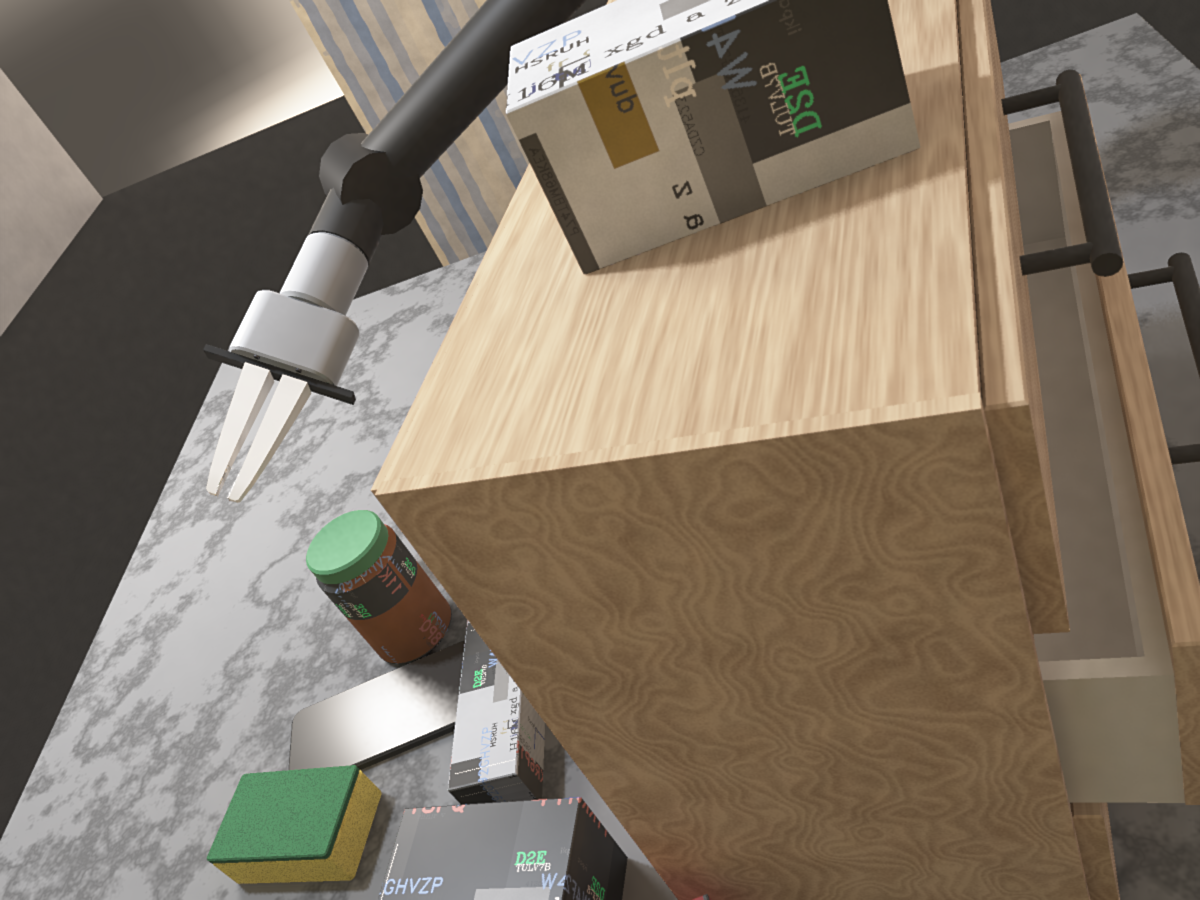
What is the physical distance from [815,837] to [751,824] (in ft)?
0.095

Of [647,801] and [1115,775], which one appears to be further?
[647,801]

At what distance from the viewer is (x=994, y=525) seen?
1.029 ft

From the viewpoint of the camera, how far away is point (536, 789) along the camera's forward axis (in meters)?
0.681

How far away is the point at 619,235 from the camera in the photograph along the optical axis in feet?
1.338

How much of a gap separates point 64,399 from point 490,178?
6.861ft

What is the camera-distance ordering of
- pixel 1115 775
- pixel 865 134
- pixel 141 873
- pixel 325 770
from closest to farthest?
pixel 865 134
pixel 1115 775
pixel 325 770
pixel 141 873

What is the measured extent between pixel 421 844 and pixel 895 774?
30.2 cm

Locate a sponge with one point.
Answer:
(296, 826)

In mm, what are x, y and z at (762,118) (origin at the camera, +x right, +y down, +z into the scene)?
(58, -119, 380)

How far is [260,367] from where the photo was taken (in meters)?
0.816

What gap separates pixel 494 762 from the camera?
26.39 inches

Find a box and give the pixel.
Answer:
(702,112)

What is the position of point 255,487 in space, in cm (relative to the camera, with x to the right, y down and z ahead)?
(-36.0, 3.9, 110.4)

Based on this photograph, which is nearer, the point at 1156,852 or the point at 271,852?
the point at 1156,852

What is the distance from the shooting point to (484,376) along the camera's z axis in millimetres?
394

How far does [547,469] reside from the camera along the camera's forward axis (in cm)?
33.8

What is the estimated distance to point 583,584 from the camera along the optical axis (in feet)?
1.236

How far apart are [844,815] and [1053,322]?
1.112 feet
